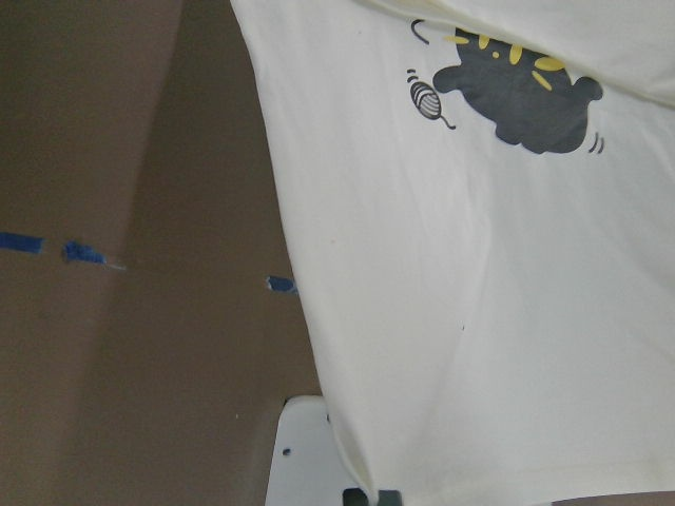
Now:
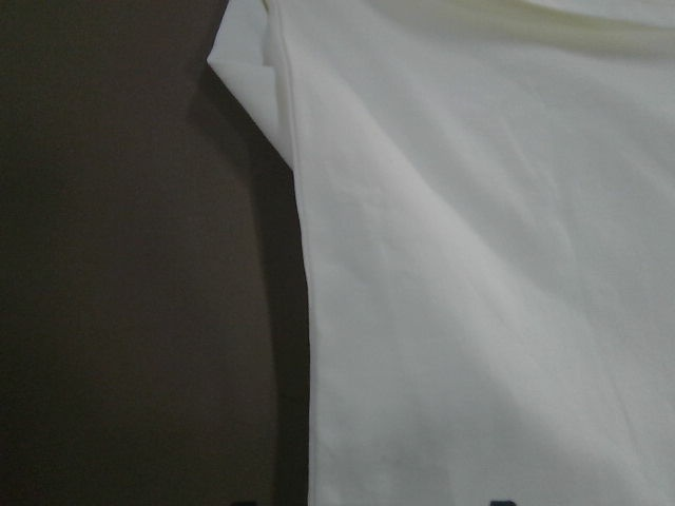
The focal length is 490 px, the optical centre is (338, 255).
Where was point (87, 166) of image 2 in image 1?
out of view
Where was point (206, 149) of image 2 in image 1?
out of view
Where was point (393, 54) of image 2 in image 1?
out of view
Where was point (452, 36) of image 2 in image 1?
out of view
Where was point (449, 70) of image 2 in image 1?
out of view
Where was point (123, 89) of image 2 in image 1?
out of view
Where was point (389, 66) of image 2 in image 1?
out of view
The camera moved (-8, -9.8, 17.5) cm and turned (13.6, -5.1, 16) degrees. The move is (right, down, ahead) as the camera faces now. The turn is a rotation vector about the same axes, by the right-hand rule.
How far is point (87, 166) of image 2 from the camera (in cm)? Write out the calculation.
In image 1: out of view, so can't triangulate
Depth ≈ 18.6 cm
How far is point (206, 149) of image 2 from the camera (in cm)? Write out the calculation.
In image 1: out of view, so can't triangulate
Depth ≈ 19.7 cm
